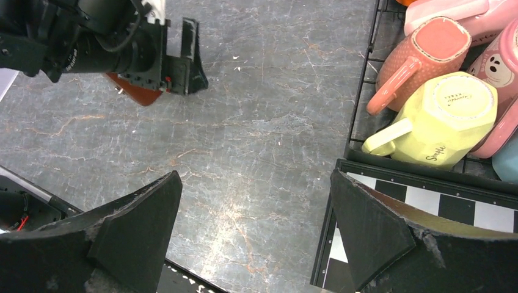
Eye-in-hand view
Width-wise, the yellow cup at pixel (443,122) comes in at 7.7 centimeters.
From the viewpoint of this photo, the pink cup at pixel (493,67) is 25.4 centimeters away.
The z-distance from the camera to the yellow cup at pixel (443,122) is 23.6 centimeters.
